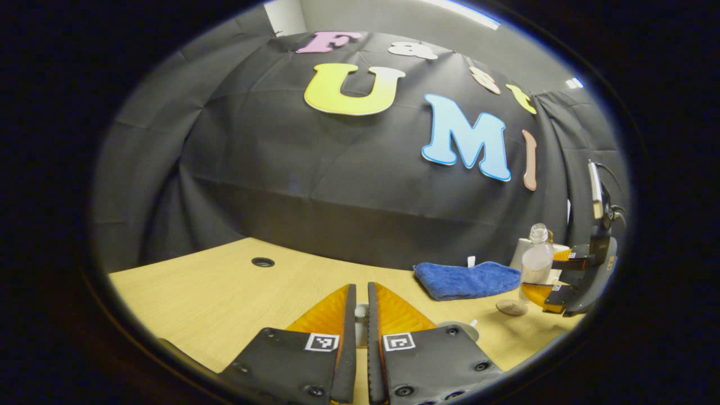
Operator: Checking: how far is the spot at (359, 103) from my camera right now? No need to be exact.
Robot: Close to 51 centimeters.
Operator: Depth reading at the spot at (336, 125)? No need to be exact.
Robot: Maybe 51 centimeters.
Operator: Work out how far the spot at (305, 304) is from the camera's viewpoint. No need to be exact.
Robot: Its depth is about 25 centimeters.
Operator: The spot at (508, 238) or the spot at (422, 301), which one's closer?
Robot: The spot at (422, 301), by the look of it.
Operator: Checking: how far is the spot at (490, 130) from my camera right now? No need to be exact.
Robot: It's roughly 50 centimeters from the lens.
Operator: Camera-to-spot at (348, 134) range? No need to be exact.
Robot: Somewhere near 51 centimeters.
